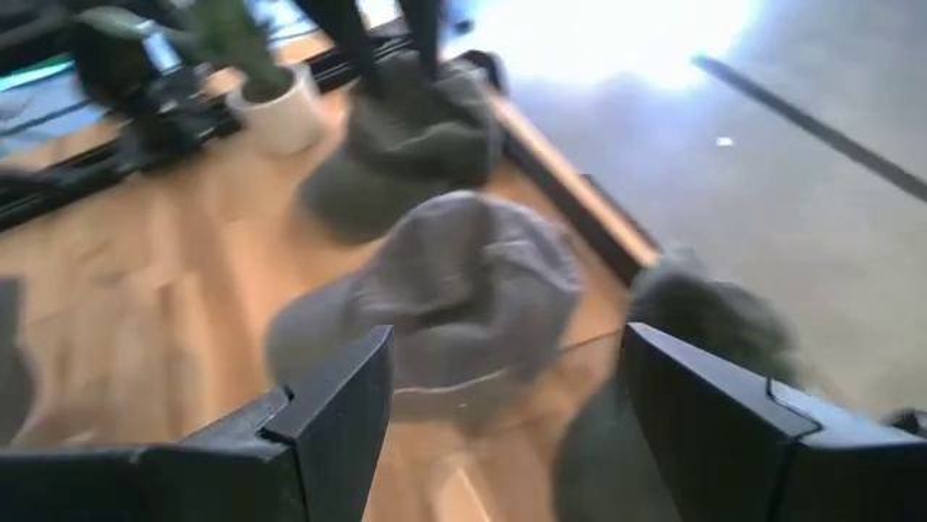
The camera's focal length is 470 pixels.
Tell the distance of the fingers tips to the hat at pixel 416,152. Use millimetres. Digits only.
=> 409
